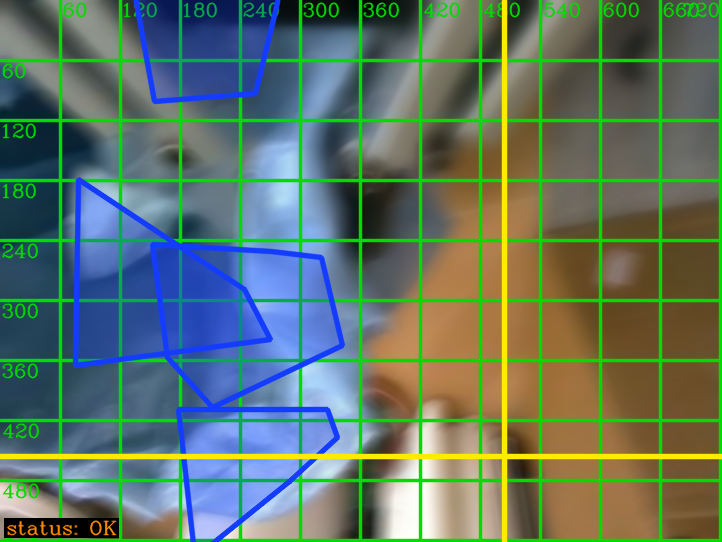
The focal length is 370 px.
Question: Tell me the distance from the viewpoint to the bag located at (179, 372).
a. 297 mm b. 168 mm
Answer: b.

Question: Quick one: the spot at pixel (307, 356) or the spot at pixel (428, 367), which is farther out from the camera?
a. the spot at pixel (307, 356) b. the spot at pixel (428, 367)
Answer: b.

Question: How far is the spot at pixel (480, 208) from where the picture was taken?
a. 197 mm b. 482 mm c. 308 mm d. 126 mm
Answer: b.

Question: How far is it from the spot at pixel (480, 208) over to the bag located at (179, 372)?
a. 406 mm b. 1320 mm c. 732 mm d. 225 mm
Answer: a.

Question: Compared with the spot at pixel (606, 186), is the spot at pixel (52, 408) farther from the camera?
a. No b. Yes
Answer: a.

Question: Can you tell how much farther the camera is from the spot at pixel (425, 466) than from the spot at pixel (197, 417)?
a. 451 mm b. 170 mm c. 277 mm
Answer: a.

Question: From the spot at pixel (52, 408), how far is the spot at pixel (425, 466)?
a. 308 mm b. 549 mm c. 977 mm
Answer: b.

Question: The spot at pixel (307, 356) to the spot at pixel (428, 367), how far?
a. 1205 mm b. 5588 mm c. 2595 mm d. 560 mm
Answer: d.

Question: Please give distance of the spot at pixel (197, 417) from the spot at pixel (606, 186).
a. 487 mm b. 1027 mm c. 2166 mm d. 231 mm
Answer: a.

